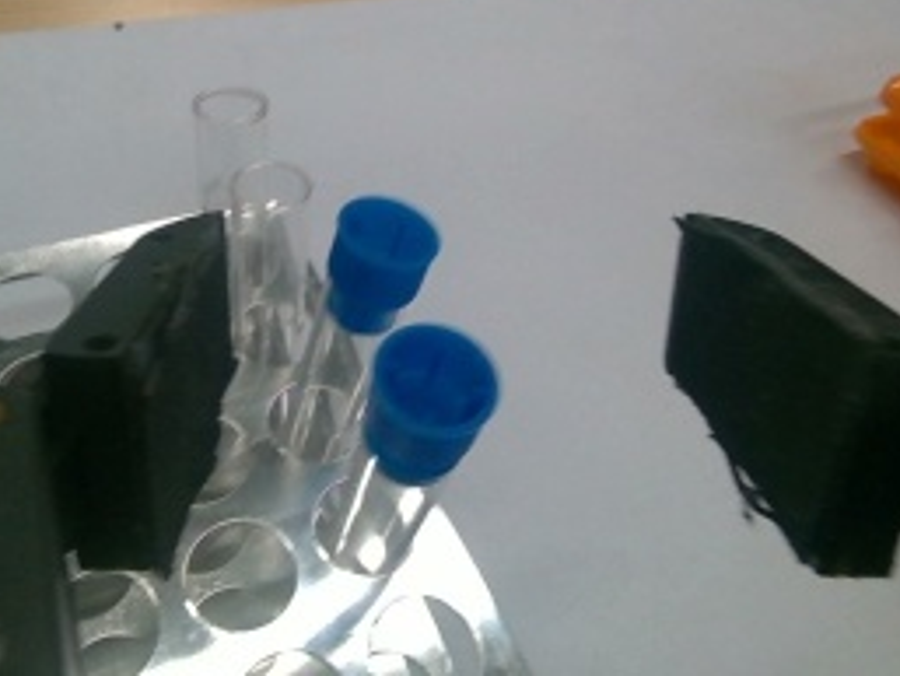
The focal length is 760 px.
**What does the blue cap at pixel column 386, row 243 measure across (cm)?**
1.4 centimeters

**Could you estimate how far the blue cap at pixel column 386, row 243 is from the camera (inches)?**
4.6 inches

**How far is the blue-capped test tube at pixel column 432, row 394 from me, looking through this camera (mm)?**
117 millimeters

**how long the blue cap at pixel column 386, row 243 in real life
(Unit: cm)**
2.2 centimeters

